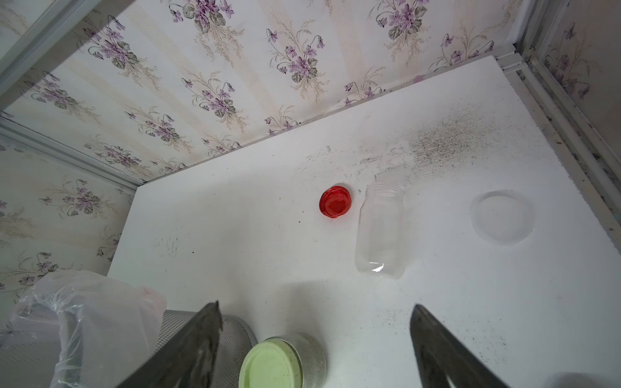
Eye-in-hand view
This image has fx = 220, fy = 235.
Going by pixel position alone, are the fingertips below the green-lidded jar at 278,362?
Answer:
no
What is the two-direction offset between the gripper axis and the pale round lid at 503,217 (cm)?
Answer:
27.9 centimetres right / 8.6 centimetres down
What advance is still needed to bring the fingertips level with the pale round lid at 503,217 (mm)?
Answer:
212 millimetres
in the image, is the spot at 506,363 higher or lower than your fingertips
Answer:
lower
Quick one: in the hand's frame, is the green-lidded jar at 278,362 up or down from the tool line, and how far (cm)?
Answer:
21.0 centimetres down
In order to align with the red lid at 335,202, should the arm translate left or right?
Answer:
right
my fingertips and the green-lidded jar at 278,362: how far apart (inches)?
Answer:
9.2 inches
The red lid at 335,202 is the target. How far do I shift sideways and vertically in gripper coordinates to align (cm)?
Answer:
4.3 centimetres right / 12.6 centimetres down
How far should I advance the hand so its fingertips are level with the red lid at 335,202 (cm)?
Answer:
32.6 centimetres
